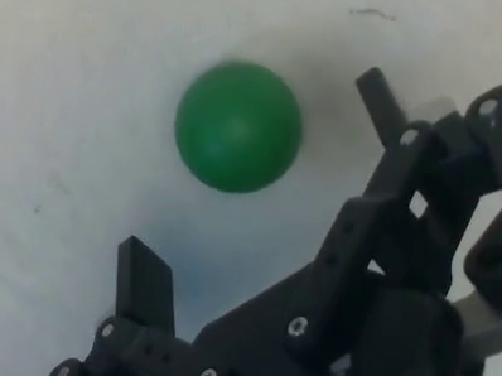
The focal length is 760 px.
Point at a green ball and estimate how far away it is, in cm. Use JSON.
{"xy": [239, 126], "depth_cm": 24.9}
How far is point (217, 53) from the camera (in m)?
0.270
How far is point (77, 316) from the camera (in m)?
0.358
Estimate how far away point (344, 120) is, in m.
0.289
